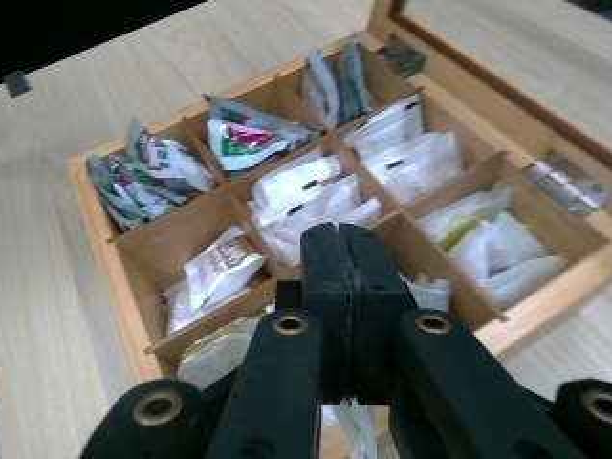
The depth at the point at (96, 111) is 406 mm.
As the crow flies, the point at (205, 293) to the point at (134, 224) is 59 mm.
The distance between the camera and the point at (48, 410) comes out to 248 mm.
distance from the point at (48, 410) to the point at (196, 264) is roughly 125 mm
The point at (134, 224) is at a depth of 233 mm.
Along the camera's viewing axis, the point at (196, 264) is 259 mm out.
